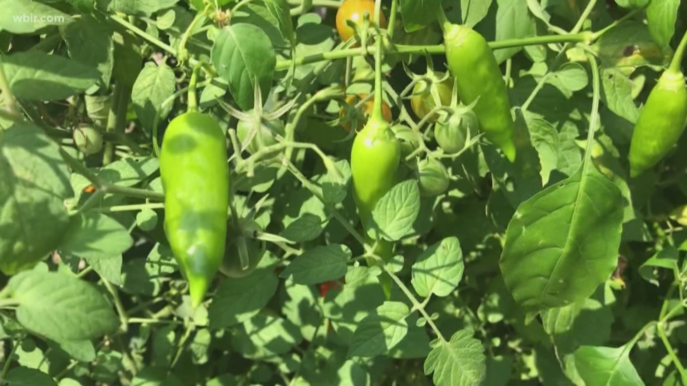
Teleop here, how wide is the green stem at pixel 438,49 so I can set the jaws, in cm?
0.4 centimeters

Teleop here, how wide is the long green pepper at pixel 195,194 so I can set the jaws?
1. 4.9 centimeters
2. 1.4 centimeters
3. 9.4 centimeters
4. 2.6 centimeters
4. 2.6 centimeters

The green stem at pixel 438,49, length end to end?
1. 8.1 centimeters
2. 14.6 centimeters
2. 14.6 centimeters

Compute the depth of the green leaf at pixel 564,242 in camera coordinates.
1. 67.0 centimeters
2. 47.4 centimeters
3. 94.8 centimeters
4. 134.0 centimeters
2. 47.4 centimeters

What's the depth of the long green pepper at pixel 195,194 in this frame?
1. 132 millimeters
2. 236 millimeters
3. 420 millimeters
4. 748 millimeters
3. 420 millimeters

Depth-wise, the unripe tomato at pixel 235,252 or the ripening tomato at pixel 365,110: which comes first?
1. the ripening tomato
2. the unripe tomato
2. the unripe tomato

